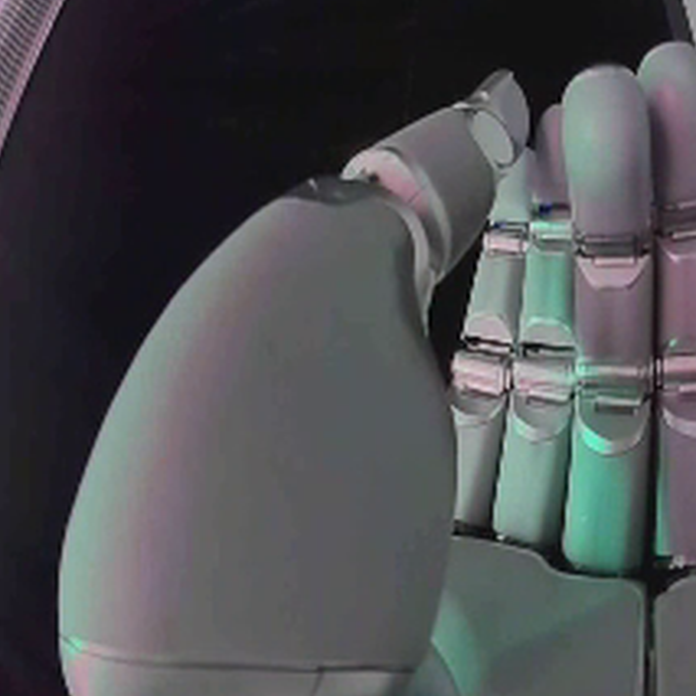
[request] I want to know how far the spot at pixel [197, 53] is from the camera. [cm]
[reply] 84.9 centimetres
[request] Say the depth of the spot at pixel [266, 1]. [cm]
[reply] 81.4 centimetres
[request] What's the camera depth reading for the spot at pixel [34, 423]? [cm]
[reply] 83.3 centimetres
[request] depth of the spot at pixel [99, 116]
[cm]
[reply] 93.4 centimetres
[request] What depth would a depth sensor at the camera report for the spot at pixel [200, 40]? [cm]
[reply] 85.8 centimetres
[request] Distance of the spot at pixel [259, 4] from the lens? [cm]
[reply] 81.9 centimetres
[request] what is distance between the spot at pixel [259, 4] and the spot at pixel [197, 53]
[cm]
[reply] 16.0 centimetres
